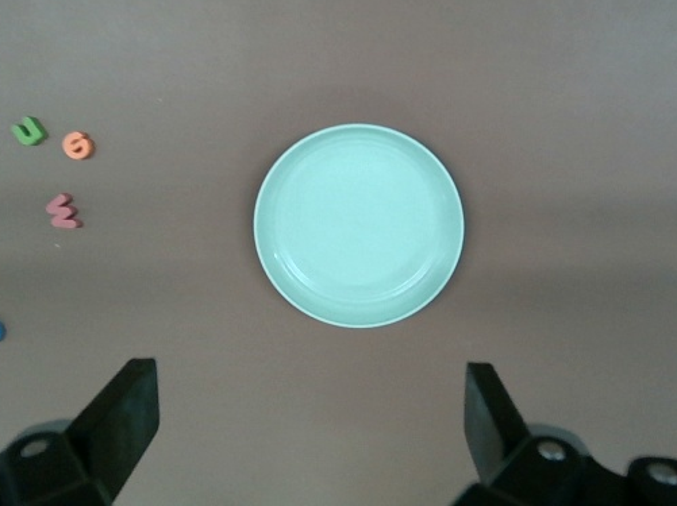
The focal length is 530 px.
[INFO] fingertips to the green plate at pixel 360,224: 34.9 cm
